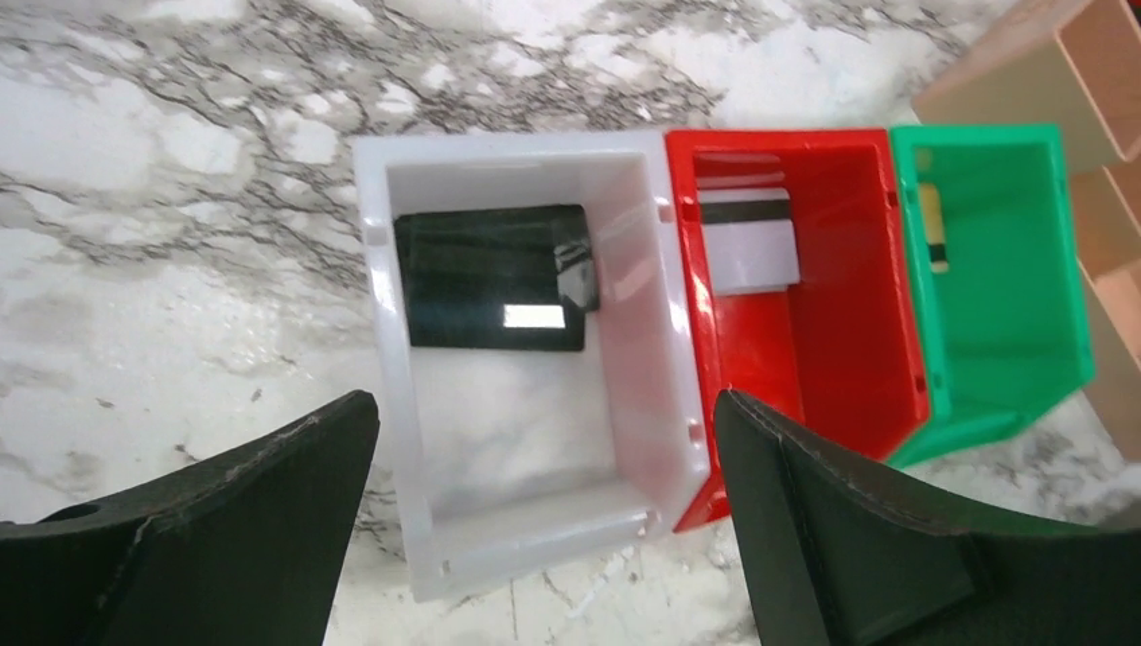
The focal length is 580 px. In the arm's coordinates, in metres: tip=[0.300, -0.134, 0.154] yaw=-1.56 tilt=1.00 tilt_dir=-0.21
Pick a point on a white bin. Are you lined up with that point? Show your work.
White bin: pixel (544, 443)
Going straight down, the gripper lands at: (463, 393)
Offset right in the image ≈ 0.040 m
Offset up in the image ≈ -0.024 m
Image right, in the arm's axes = (cos(yaw), sin(yaw)) = (cos(-1.56), sin(-1.56)) = (0.011, -1.000)
Image up, in the arm's axes = (-sin(yaw), cos(yaw)) = (1.000, 0.011)
Move = offset right × image right + offset up × image up = 0.040 × (0.011, -1.000) + (-0.024) × (1.000, 0.011) = (-0.024, -0.040) m
Goal = tip + move = (0.300, -0.134) + (-0.024, -0.040) = (0.276, -0.174) m
Distance to move = √((-0.024)² + (-0.040)²) = 0.047 m
Lined up (within 0.02 m)? 0.047 ≥ 0.02, so no
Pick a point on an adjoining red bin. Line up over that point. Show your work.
Adjoining red bin: pixel (810, 343)
Going straight down, the gripper lands at: (463, 393)
Offset right in the image ≈ 0.194 m
Offset up in the image ≈ 0.027 m
Image right, in the arm's axes = (cos(yaw), sin(yaw)) = (cos(-1.56), sin(-1.56)) = (0.011, -1.000)
Image up, in the arm's axes = (-sin(yaw), cos(yaw)) = (1.000, 0.011)
Move = offset right × image right + offset up × image up = 0.194 × (0.011, -1.000) + 0.027 × (1.000, 0.011) = (0.029, -0.194) m
Goal = tip + move = (0.300, -0.134) + (0.029, -0.194) = (0.329, -0.328) m
Distance to move = √(0.029² + (-0.194)²) = 0.196 m
Lined up already (within 0.02 m)? 0.196 ≥ 0.02, so no
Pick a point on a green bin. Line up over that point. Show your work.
Green bin: pixel (1000, 306)
Going straight down, the gripper lands at: (463, 393)
Offset right in the image ≈ 0.315 m
Offset up in the image ≈ 0.050 m
Image right, in the arm's axes = (cos(yaw), sin(yaw)) = (cos(-1.56), sin(-1.56)) = (0.011, -1.000)
Image up, in the arm's axes = (-sin(yaw), cos(yaw)) = (1.000, 0.011)
Move = offset right × image right + offset up × image up = 0.315 × (0.011, -1.000) + 0.050 × (1.000, 0.011) = (0.053, -0.314) m
Goal = tip + move = (0.300, -0.134) + (0.053, -0.314) = (0.353, -0.448) m
Distance to move = √(0.053² + (-0.314)²) = 0.318 m
Lined up already (within 0.02 m)? 0.318 ≥ 0.02, so no
